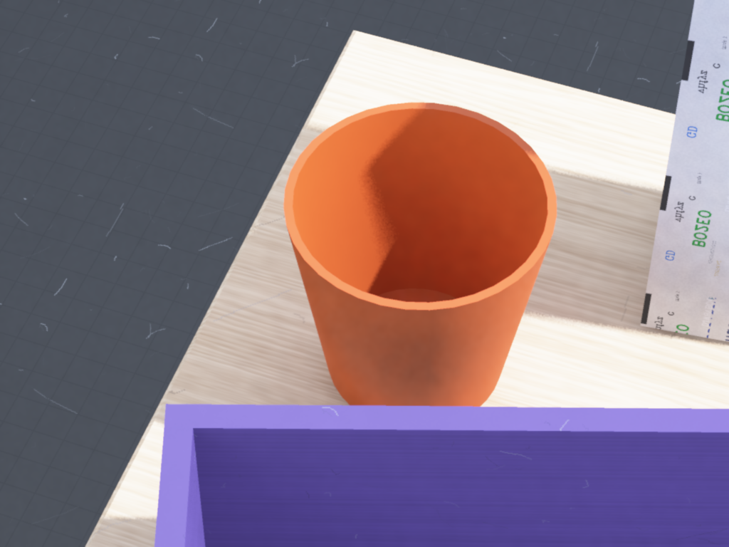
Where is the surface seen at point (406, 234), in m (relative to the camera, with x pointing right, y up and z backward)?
(0.015, 0.014, -0.783)

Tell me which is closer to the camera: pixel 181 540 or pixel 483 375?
pixel 181 540

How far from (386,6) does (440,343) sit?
1093mm

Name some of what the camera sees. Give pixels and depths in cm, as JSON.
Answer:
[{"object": "cup", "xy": [421, 241], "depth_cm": 78.6}]

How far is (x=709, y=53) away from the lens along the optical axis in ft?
2.24

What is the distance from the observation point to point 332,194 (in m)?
0.75

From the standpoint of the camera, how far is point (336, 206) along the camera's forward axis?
75.8 centimetres

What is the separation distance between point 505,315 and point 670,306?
0.09 m

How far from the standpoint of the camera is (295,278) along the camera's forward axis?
80.9cm

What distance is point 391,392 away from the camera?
744mm

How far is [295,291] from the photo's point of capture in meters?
0.81

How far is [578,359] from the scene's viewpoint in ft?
2.58

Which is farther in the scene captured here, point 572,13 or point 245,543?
point 572,13

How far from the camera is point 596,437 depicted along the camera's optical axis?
67.8cm

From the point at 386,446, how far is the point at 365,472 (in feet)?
0.05

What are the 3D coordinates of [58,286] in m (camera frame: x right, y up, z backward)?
(-0.224, -0.010, -1.595)

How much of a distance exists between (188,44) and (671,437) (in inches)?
44.23

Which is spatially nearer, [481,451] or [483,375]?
[481,451]
